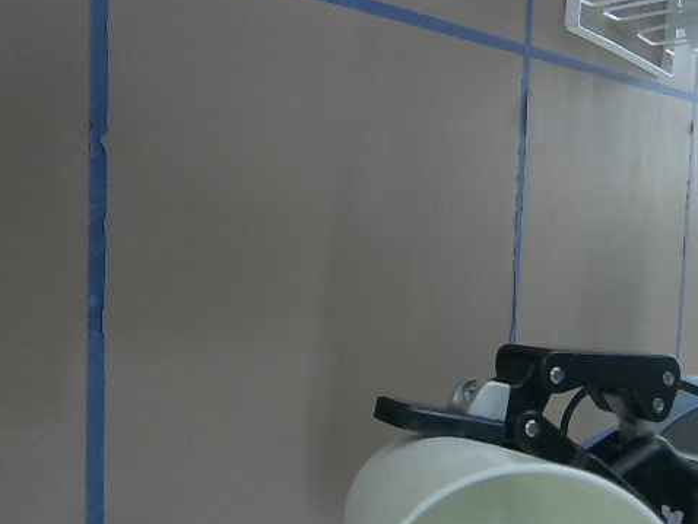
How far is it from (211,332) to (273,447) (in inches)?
3.75

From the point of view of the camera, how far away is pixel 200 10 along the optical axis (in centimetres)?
37.0

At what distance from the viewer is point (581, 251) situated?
707mm

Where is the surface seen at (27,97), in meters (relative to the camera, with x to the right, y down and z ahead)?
(-0.151, -0.077, 0.311)

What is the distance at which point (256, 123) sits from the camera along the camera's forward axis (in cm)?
40.4

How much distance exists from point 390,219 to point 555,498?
29.2 centimetres

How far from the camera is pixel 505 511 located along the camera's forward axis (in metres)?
0.243

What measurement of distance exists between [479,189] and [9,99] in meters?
0.376

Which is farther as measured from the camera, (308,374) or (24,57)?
(308,374)

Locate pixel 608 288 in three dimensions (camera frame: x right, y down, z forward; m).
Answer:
(0.283, 0.028, 0.755)

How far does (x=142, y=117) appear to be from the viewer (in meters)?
0.353

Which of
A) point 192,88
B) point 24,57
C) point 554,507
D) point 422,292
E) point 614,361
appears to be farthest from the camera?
point 422,292

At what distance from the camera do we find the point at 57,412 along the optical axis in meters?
0.338

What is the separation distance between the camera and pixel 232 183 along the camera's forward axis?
39.7 centimetres

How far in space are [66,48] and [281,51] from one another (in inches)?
5.27

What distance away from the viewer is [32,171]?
1.039 ft

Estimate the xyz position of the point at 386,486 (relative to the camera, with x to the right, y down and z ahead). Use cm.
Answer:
(1.1, 6.7, 20.6)

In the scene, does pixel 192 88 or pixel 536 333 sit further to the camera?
pixel 536 333

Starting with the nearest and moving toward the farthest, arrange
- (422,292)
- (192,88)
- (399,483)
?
(399,483), (192,88), (422,292)

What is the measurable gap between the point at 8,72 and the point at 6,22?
2.2cm

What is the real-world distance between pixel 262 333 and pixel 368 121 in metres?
0.165

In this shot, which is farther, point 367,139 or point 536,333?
point 536,333

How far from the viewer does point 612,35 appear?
70.5cm
